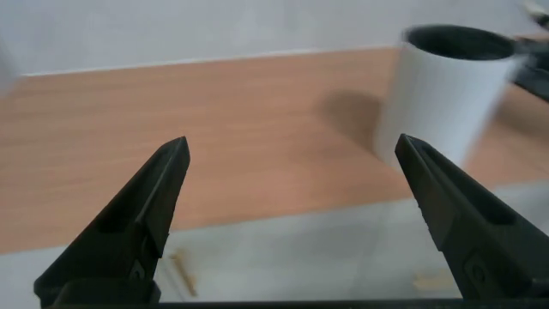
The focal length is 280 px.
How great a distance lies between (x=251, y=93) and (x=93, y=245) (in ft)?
2.025

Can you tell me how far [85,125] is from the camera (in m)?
0.583

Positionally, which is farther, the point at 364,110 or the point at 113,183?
the point at 364,110

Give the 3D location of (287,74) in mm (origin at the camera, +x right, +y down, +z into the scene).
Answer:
(38, -219, 735)

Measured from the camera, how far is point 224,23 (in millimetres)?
766

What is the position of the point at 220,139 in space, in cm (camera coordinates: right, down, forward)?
(-10.2, -3.5, 54.0)

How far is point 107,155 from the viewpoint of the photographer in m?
0.515

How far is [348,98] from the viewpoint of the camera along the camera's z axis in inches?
25.40

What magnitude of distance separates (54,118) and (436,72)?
0.726 meters

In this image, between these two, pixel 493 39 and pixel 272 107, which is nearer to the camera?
pixel 493 39

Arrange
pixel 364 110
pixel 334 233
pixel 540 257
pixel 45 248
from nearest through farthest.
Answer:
pixel 540 257 → pixel 45 248 → pixel 334 233 → pixel 364 110

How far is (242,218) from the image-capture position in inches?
16.13

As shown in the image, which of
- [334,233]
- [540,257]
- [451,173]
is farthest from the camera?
[334,233]

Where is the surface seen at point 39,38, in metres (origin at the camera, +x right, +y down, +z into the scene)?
(-0.604, -0.309, 0.717)

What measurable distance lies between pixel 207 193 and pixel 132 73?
0.504 m

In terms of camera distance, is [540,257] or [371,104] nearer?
[540,257]

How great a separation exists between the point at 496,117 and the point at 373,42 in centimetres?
42.8

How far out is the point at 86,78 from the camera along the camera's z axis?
73.9cm

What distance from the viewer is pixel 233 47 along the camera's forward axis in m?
0.813

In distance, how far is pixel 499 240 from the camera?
0.073m

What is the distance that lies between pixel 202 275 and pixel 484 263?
51.3 centimetres

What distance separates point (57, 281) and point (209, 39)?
2.680 feet

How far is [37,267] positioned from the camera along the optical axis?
396mm
